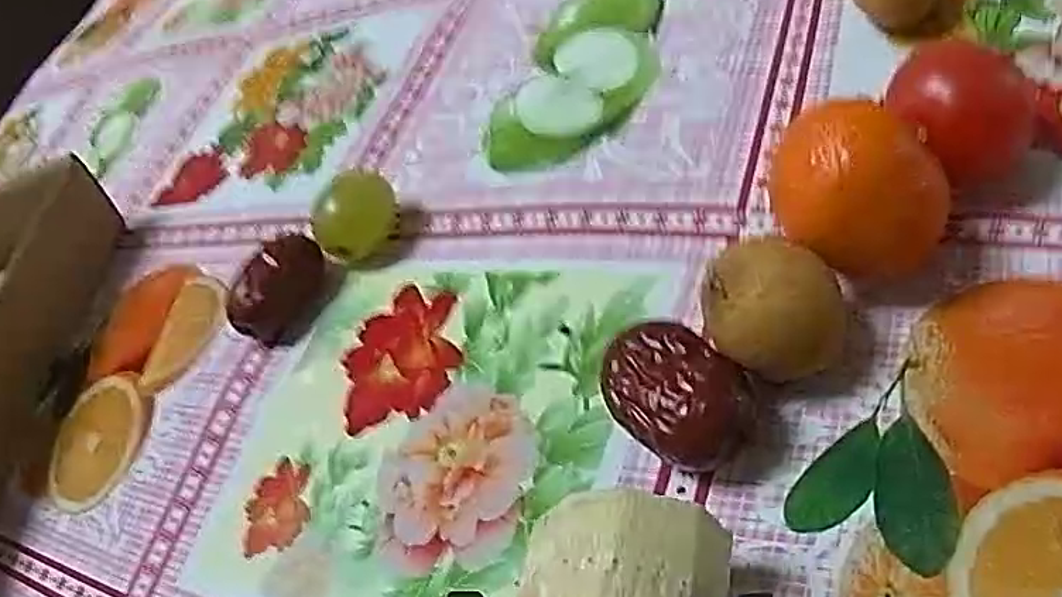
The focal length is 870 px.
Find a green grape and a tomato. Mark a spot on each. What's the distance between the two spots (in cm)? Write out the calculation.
Green grape: at (356, 215), depth: about 21.6 cm
Tomato: at (969, 100), depth: about 15.6 cm
Gap across the image: about 13.8 cm
Depth gap = 21.6 - 15.6 = 6.0 cm
Straight-line distance = sqrt(gap across the image^2 + depth gap^2) = sqrt(13.8^2 + 6.0^2) = 15.0 cm
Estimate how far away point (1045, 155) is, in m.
0.173
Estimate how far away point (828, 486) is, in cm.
14.7
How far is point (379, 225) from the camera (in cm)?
21.7
